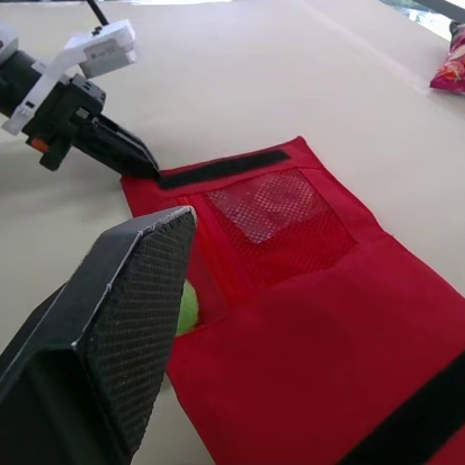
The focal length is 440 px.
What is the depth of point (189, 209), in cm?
10.4
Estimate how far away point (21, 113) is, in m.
0.312
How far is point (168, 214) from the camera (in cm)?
9.3
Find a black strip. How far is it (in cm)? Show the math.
Position in the image: (235, 166)
Edges: (159, 183), (286, 153)
Size in the image = √((286 - 159)² + (183 - 153)²) = 130 px
Actual size ≈ 12.4 cm
Distance = focal length · actual size / size in the image = 440 · 12.4 / 130 = 42.0 cm
